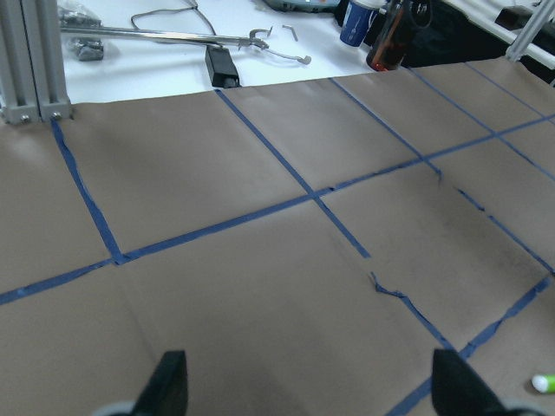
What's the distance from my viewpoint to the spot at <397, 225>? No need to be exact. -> Around 509 mm
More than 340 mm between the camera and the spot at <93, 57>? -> Yep
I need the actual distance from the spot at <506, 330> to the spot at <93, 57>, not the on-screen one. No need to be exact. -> Around 741 mm
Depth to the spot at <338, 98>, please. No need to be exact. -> Around 700 mm
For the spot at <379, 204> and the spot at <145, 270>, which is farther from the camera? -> The spot at <379, 204>
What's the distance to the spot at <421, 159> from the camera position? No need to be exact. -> Around 636 mm
